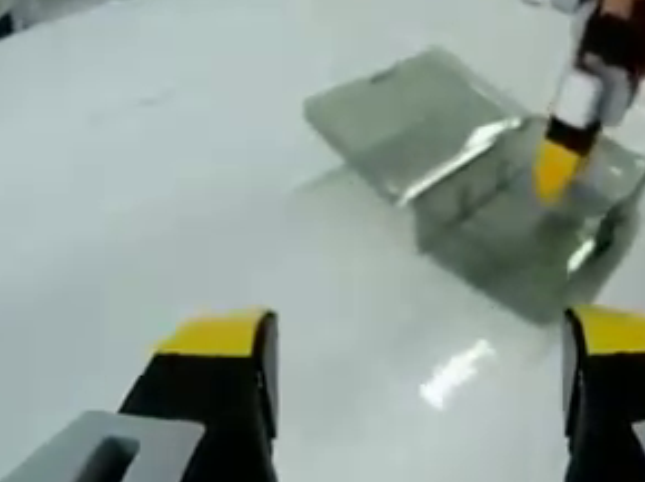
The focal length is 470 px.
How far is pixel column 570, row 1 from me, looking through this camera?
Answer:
It's 21.6 centimeters away.
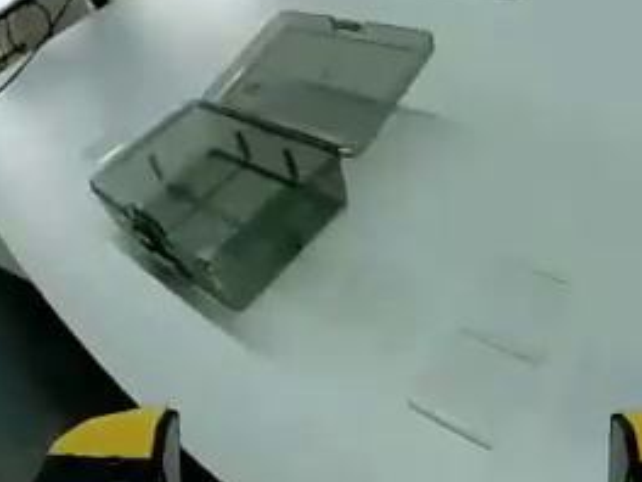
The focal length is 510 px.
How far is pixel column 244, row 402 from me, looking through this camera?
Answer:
It's 26.6 centimeters away.
